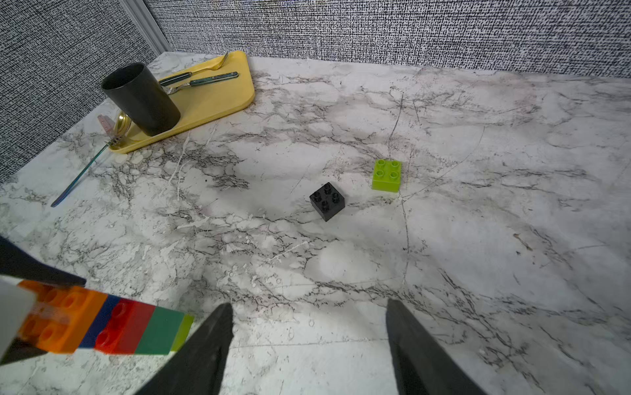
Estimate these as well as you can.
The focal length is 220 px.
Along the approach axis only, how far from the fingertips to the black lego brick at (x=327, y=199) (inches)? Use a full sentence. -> The fingertips would draw level with the black lego brick at (x=327, y=199) after a forward move of 7.1 in.
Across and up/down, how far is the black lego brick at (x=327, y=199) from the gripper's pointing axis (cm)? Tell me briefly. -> You'd move 2.2 cm to the right and 4.3 cm down.
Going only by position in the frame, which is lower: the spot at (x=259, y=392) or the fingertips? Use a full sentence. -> In the frame, the spot at (x=259, y=392) appears lower than the fingertips.
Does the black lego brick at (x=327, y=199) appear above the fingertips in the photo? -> Yes.
